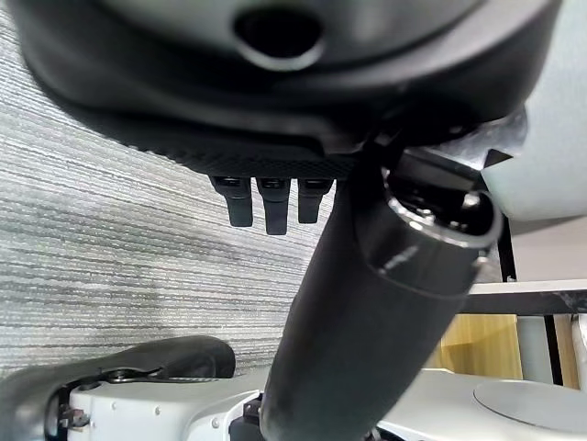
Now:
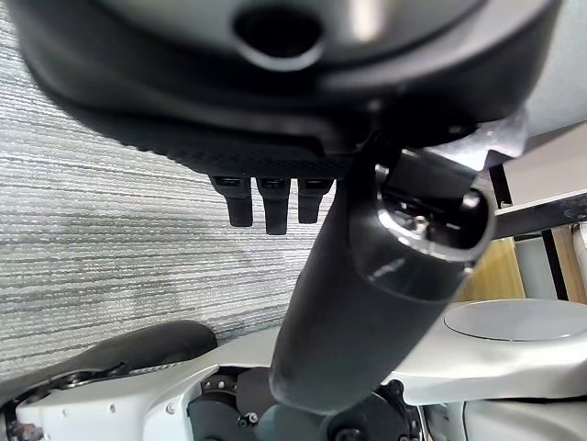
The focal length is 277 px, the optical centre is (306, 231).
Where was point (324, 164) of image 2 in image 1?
on the gripper
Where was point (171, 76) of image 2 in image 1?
on the gripper
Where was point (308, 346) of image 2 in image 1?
on the gripper
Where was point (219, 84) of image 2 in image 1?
on the gripper
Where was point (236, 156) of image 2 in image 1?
on the gripper
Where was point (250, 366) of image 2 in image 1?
hidden
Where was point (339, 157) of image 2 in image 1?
on the gripper
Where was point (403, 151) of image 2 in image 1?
on the gripper
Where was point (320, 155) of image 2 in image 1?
on the gripper
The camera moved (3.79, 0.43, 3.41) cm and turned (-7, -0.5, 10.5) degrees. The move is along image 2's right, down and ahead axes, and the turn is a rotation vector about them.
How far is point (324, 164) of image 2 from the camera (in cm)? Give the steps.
In image 1: it moves with the camera, so can't triangulate
Estimated depth: about 7.0 cm
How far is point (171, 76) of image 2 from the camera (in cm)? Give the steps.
In image 1: it moves with the camera, so can't triangulate
Estimated depth: about 4.4 cm
